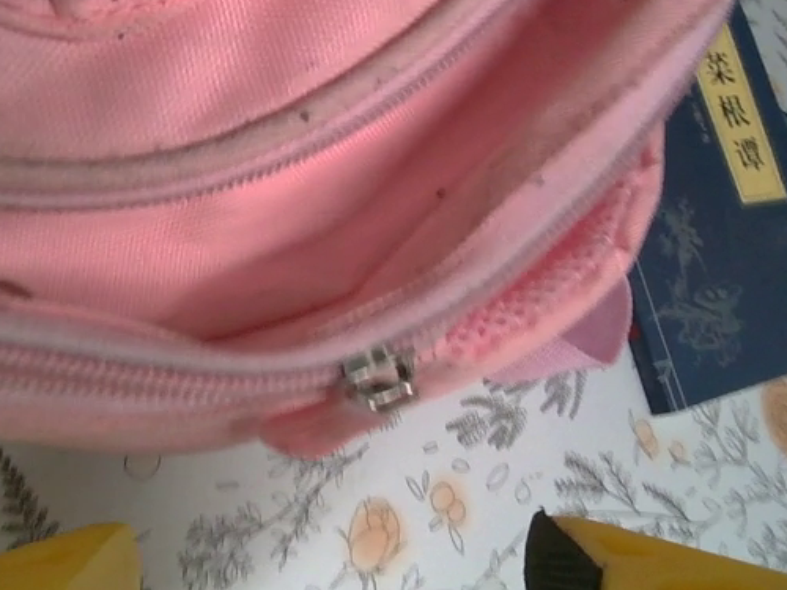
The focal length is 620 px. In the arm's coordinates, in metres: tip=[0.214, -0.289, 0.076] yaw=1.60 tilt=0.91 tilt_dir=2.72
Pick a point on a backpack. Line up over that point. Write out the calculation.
Backpack: pixel (288, 181)
Going straight down, the gripper lands at: (211, 545)
Offset right in the image ≈ -0.012 m (measured parallel to the ground, though from here the point appears right of the landing spot)
Offset up in the image ≈ 0.057 m
Image right, in the arm's axes = (cos(yaw), sin(yaw)) = (cos(1.60), sin(1.60)) = (-0.029, 1.000)
Image up, in the arm's axes = (-sin(yaw), cos(yaw)) = (-1.000, -0.029)
Move = offset right × image right + offset up × image up = -0.012 × (-0.029, 1.000) + 0.057 × (-1.000, -0.029) = (-0.057, -0.014) m
Goal = tip + move = (0.214, -0.289) + (-0.057, -0.014) = (0.157, -0.303) m
Distance to move = √((-0.057)² + (-0.014)²) = 0.059 m
Lined up before the move (within 0.02 m)? 0.059 ≥ 0.02, so no
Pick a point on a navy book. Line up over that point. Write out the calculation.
Navy book: pixel (729, 258)
Going straight down, the gripper lands at: (211, 545)
Offset right in the image ≈ 0.219 m
Offset up in the image ≈ 0.114 m
Image right, in the arm's axes = (cos(yaw), sin(yaw)) = (cos(1.60), sin(1.60)) = (-0.029, 1.000)
Image up, in the arm's axes = (-sin(yaw), cos(yaw)) = (-1.000, -0.029)
Move = offset right × image right + offset up × image up = 0.219 × (-0.029, 1.000) + 0.114 × (-1.000, -0.029) = (-0.120, 0.216) m
Goal = tip + move = (0.214, -0.289) + (-0.120, 0.216) = (0.094, -0.073) m
Distance to move = √((-0.120)² + 0.216²) = 0.247 m
Lined up before the move (within 0.02 m)? 0.247 ≥ 0.02, so no
